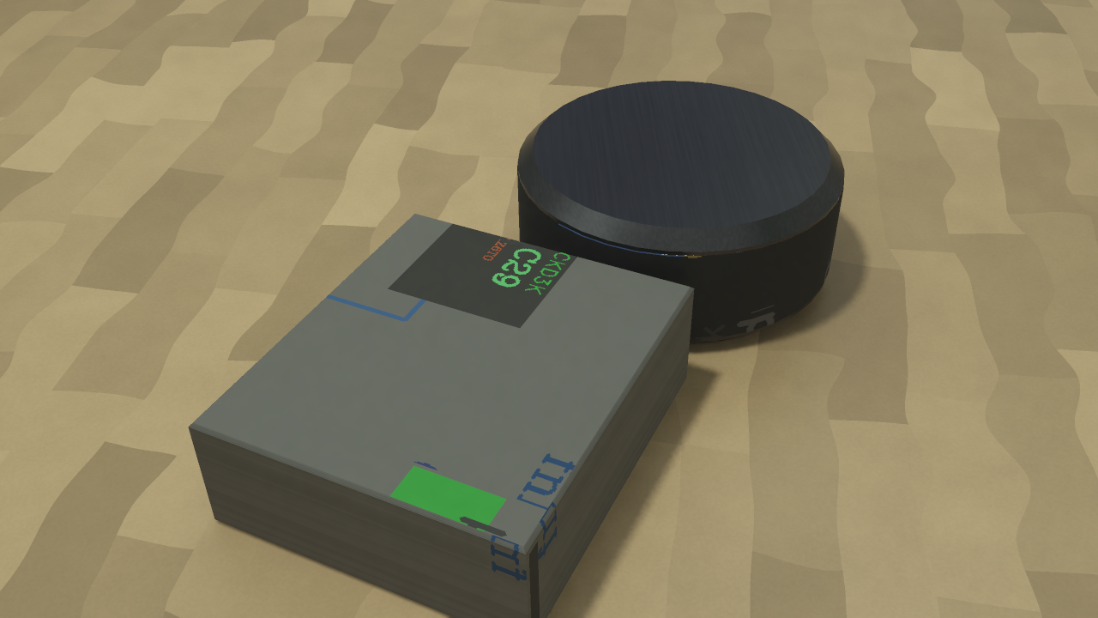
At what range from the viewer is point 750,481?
24.1 cm

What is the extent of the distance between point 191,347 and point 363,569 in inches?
3.63

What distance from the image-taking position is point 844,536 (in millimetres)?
229

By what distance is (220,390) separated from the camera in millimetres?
267

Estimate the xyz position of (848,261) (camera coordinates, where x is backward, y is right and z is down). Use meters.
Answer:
(-0.306, 0.083, -0.013)

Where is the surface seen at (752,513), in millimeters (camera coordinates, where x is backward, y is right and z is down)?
(-234, 43, 43)

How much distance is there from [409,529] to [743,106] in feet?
0.529

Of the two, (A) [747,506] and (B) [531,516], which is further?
(A) [747,506]

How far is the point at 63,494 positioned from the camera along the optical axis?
24.0 cm

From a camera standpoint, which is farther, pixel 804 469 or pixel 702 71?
pixel 702 71

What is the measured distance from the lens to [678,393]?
0.264 meters

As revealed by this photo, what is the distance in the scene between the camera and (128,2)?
1.508 ft

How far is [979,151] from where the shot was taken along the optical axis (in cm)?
35.4

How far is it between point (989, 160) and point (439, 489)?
231mm

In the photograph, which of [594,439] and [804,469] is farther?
[804,469]

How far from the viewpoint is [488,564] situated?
197 millimetres

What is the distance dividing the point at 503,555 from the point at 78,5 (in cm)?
36.5
